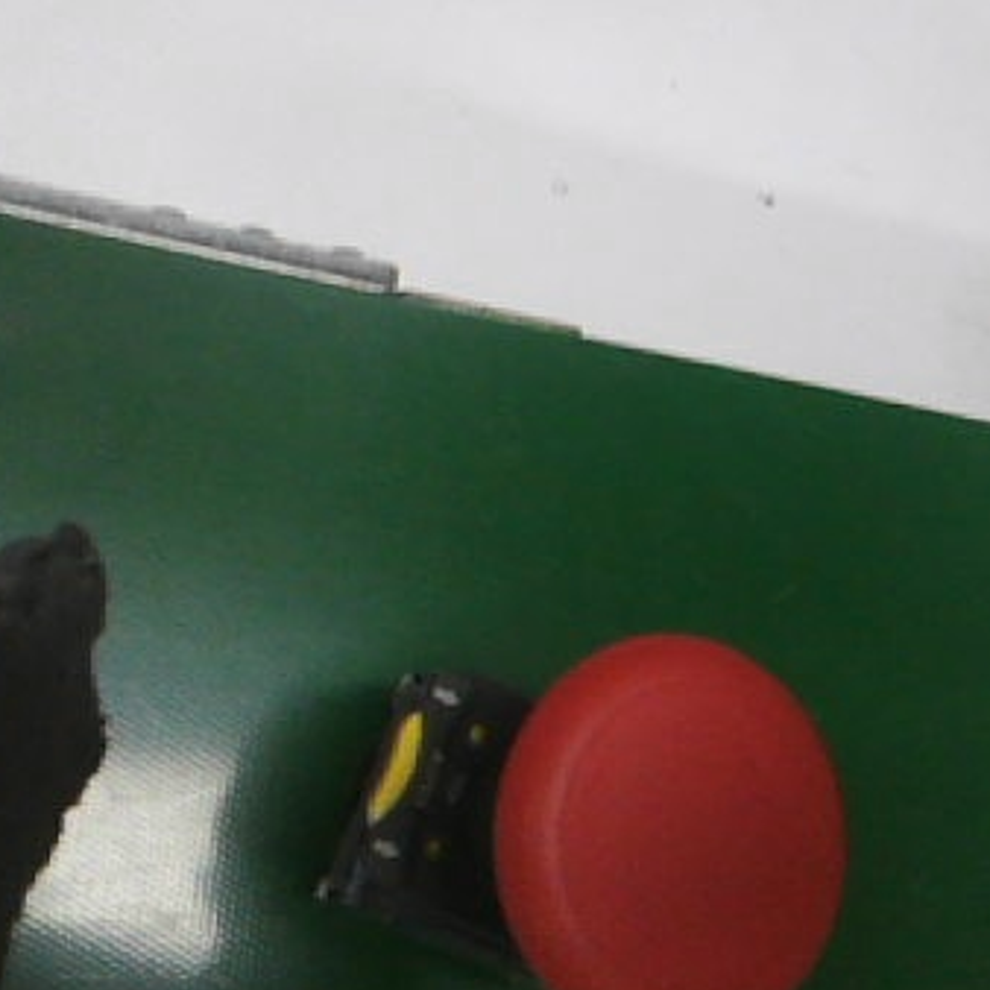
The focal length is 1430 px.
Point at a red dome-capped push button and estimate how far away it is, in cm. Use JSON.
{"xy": [669, 801], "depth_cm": 15.1}
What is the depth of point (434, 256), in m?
0.303
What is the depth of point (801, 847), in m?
0.155
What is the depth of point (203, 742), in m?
0.194
